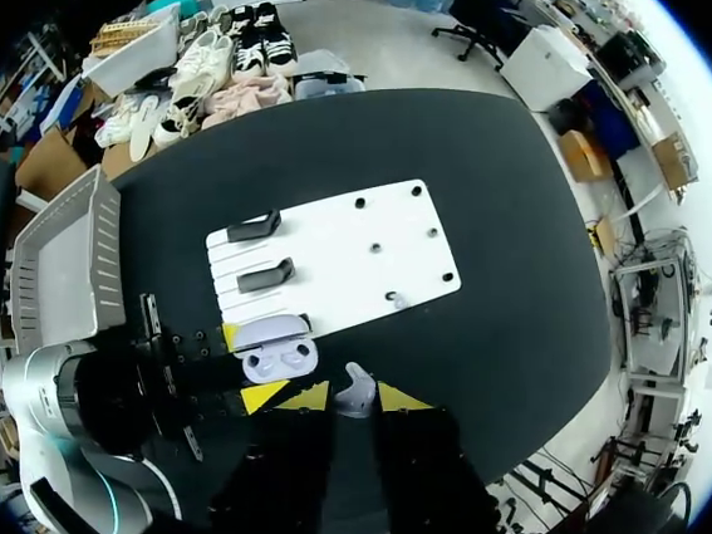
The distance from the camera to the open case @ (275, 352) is 0.154 m.
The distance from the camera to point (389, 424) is 0.078 m.
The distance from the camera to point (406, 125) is 0.374 m.
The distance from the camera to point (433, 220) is 0.340 m.
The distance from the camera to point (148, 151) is 0.553 m.
